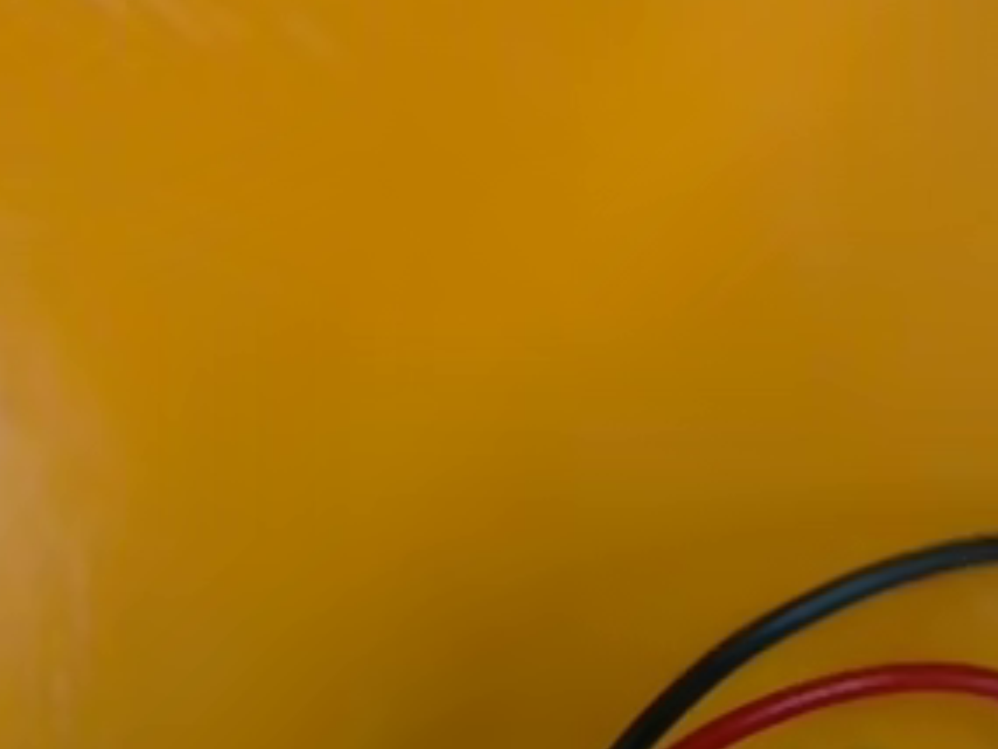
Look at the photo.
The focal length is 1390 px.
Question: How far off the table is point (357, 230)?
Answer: It's 0.0 inches up.

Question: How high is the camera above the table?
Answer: The camera is at 3.5 inches.

